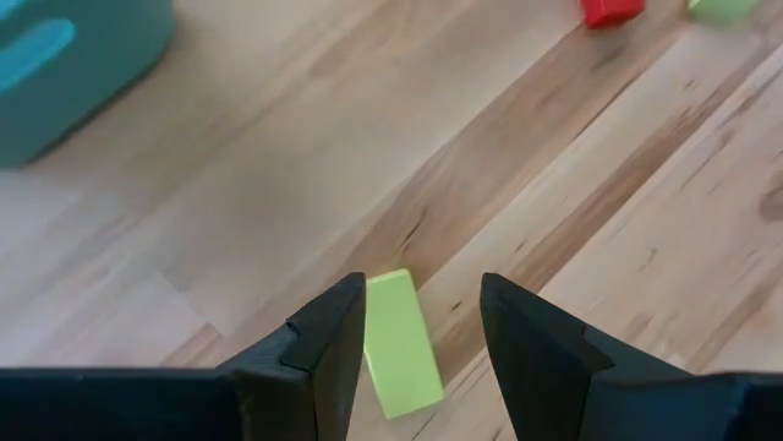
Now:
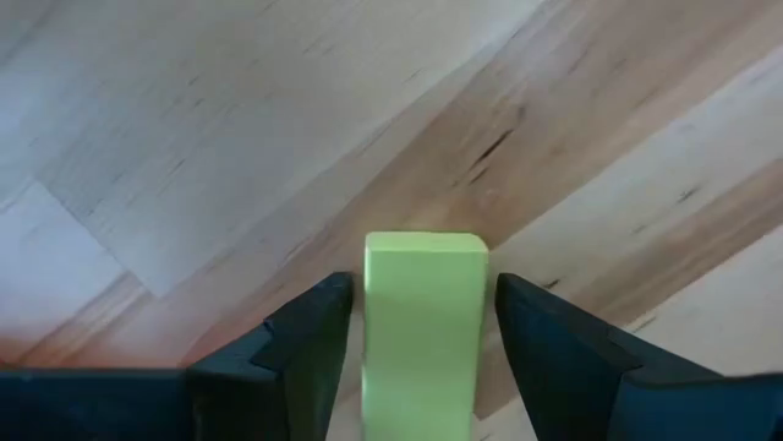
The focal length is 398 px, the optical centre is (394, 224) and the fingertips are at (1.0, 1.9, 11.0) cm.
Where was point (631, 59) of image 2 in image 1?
[488, 167]
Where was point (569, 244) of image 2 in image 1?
[461, 281]
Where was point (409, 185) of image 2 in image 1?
[370, 256]
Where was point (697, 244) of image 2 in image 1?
[530, 275]
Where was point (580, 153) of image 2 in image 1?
[461, 228]
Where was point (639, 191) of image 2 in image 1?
[494, 246]
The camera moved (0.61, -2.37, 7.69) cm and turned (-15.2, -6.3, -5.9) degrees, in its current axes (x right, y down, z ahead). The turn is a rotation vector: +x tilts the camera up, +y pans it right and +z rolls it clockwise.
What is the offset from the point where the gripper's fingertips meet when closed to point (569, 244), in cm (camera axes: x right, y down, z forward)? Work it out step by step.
Same point in image 1: (461, 281)
Lens distortion: small
Corrected for the turn = (461, 281) rotated by (15.2, 6.3, 5.9) degrees = (506, 184)
Shift in x = 506 - 569 = -63 px
Pixels from centre = 506 - 394 = 112 px
Depth = (focal length × move right - pixels from centre × move ahead) / shift = (398 × 0.61 - 112 × 7.69) / (-63) = (242.78 - 861.28) / (-63) = -618.5 / (-63) = 9.8 cm
Right of the camera = (x - centre x) × depth / focal length = (569 - 394) × 9.8 / 398 = 4.3 cm
Down from the camera = (y - centre y) × depth / focal length = (244 - 224) × 9.8 / 398 = 0.5 cm
From the fingertips = (right, down, depth) - fingertips = (4.3, 0.5, 9.8) - (1.0, 1.9, 11.0) = (3.3, -1.4, -1.2) cm
Between the fingers? maybe
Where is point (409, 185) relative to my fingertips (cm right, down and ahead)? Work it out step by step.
Same point in image 1: (370, 256)
Lens distortion: small
Corrected for the turn = (370, 256) rotated by (15.2, 6.3, 5.9) degrees = (416, 149)
Shift in y = 149 - 185 = -36 px
Pixels from centre = 149 - 224 = -75 px
Depth = (focal length × move down - pixels from centre × move ahead) / shift = (398 × (-2.37) - (-75) × 7.69) / (-36) = (-943.26 - (-576.75)) / (-36) = -366.51 / (-36) = 10.2 cm
Right of the camera = (x - centre x) × depth / focal length = (409 - 394) × 10.2 / 398 = 0.4 cm
Down from the camera = (y - centre y) × depth / focal length = (185 - 224) × 10.2 / 398 = -1.0 cm
From the fingertips = (right, down, depth) - fingertips = (0.4, -1.0, 10.2) - (1.0, 1.9, 11.0) = (-0.6, -2.9, -0.8) cm
Between the fingers? no
